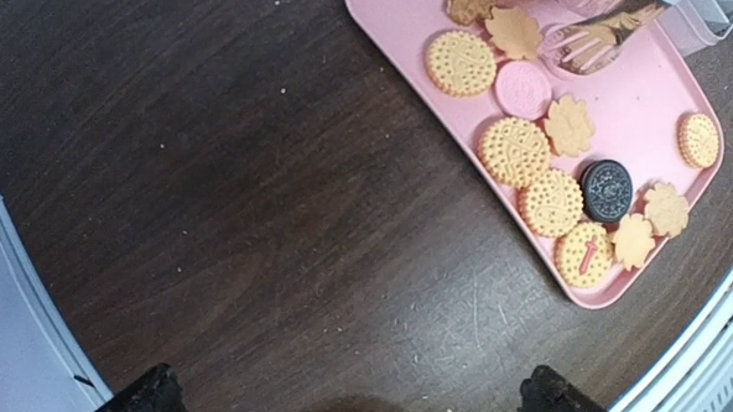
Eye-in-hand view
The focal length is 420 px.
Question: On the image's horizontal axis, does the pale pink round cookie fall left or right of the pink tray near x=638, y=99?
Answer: left

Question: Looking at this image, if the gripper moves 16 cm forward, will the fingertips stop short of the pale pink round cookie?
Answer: yes

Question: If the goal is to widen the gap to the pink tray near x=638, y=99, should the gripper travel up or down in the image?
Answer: down

